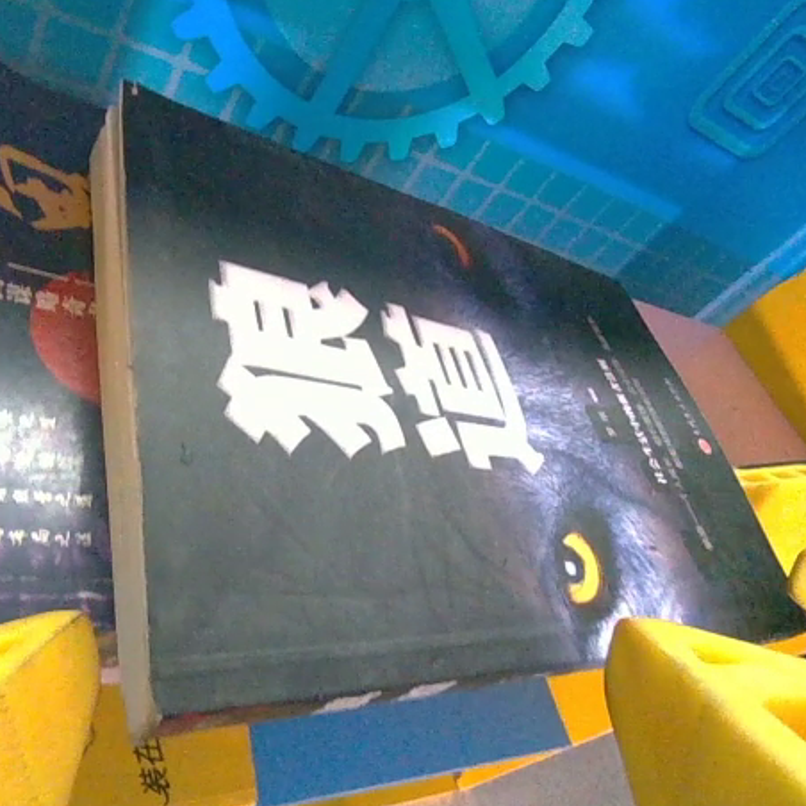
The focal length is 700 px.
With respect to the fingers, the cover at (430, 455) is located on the right.
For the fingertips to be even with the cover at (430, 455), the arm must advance 7.0cm.
